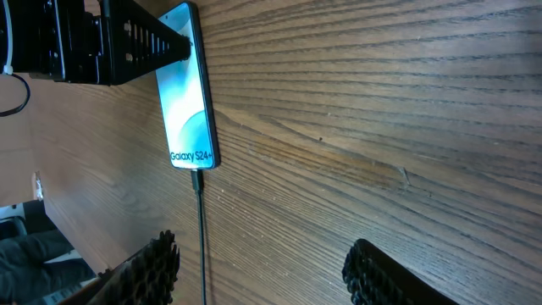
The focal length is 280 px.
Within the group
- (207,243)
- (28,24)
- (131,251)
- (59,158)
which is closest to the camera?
(28,24)

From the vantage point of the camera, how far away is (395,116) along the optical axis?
16.8 cm

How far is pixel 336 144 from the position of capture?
7.66 inches

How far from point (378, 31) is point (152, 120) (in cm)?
26.9

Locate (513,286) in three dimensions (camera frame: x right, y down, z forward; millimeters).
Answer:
(132, 73, 148)

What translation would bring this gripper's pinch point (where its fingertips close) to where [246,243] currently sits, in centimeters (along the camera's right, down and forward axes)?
(-2.1, 5.6, 17.5)

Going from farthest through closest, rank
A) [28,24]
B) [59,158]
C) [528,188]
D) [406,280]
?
[59,158]
[28,24]
[528,188]
[406,280]

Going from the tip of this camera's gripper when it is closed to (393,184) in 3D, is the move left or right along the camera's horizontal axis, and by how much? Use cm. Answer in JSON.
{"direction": "right", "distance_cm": 8.0}

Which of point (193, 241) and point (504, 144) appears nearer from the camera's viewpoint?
point (504, 144)

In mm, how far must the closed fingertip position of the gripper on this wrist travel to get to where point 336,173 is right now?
116

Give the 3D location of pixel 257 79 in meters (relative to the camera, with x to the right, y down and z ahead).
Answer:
(-0.009, -0.059, 0.226)

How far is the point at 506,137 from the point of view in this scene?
0.454 ft

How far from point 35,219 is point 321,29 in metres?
2.819

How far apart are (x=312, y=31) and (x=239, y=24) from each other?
7.0 centimetres

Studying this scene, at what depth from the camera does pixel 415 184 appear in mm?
168

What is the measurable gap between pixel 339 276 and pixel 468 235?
96 mm

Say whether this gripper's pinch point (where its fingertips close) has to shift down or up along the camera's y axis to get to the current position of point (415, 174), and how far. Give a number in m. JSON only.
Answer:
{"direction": "up", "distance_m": 0.020}

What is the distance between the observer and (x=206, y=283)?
12.85 inches

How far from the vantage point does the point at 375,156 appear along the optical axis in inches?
7.08

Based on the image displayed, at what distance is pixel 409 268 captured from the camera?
0.179m

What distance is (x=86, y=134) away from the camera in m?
0.472

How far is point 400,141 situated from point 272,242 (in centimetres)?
14.3

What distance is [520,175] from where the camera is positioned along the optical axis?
0.452 ft

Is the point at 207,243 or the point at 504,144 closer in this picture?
the point at 504,144

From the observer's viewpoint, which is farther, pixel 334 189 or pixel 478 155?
pixel 334 189

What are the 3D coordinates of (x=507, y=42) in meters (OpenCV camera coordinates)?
(0.116, -0.053, 0.132)

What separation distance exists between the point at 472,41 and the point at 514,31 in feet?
0.052
